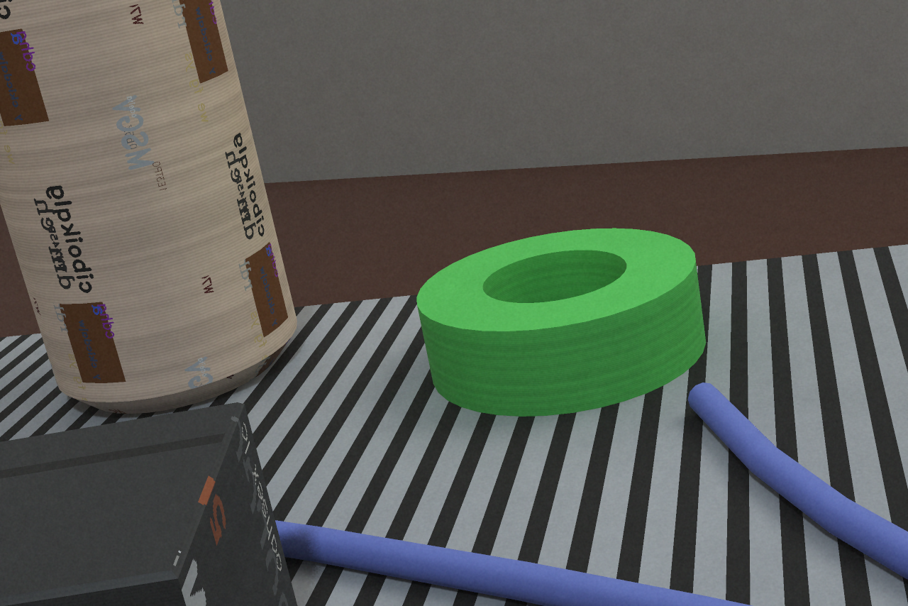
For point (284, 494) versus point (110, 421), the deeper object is point (110, 421).
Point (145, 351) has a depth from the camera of 29.2 cm.
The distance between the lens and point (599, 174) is 319.9 cm.
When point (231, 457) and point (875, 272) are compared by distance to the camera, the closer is point (231, 457).
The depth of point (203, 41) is 28.6 cm.
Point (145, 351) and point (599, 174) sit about 295.7 cm from each other.
